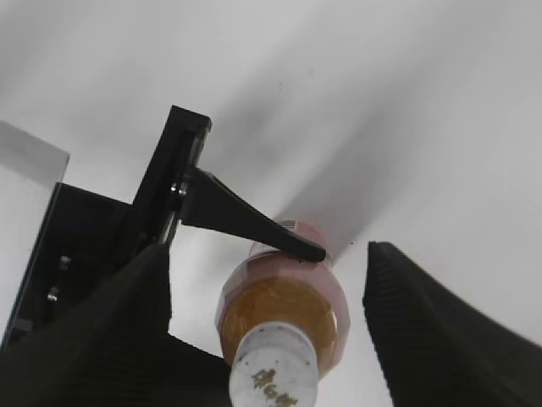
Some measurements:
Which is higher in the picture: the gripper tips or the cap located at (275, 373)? The gripper tips.
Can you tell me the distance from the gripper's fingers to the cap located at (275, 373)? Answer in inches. About 2.1 in.
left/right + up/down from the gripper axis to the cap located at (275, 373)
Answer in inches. Right by 0.1 in, down by 2.0 in.
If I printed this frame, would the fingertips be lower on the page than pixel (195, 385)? No.
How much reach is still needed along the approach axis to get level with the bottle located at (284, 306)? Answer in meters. About 0.044 m.
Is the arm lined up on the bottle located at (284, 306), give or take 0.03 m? No.
